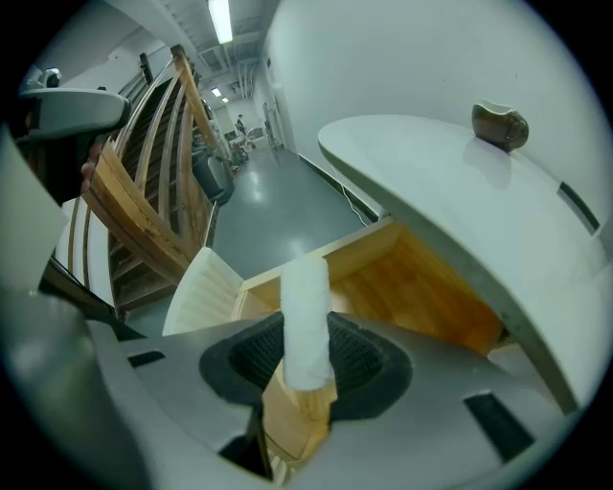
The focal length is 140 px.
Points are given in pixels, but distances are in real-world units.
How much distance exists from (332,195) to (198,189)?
4.454 feet

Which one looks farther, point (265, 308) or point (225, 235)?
point (225, 235)

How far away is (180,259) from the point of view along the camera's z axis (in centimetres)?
70.0

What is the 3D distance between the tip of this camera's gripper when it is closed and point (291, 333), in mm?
17

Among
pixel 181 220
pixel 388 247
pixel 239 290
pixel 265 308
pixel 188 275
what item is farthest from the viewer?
pixel 181 220

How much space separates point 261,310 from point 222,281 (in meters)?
0.086

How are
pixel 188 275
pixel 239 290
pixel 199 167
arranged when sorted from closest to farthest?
pixel 188 275 → pixel 239 290 → pixel 199 167

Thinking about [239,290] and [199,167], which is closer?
[239,290]

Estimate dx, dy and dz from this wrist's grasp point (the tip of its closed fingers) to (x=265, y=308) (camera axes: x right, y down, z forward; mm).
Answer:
(-61, 55, 115)

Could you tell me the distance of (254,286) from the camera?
0.177 m

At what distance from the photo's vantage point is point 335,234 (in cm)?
108.1

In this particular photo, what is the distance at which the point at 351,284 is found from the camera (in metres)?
0.252

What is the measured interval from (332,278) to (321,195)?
131.5 cm

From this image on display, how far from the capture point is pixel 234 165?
256.0cm

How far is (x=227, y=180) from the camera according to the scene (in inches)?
64.57

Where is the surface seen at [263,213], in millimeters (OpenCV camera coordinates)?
(-427, -289, 1385)

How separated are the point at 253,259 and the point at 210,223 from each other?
0.651 m

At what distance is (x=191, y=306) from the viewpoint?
0.109 m

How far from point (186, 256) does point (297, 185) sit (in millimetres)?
1363

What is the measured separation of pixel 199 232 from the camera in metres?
1.035

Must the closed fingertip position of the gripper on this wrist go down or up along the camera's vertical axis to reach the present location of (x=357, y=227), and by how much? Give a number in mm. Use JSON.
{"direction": "up", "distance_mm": 175}

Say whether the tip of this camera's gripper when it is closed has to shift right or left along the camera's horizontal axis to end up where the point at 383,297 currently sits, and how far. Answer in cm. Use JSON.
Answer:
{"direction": "right", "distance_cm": 13.8}

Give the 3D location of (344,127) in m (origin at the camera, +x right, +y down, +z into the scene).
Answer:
(0.046, -0.144, 0.150)

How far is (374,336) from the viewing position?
2.50 inches

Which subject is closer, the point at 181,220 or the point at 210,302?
the point at 210,302

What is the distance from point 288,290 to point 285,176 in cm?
204.5

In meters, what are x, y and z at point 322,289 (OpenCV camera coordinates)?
(0.011, 0.034, 0.103)
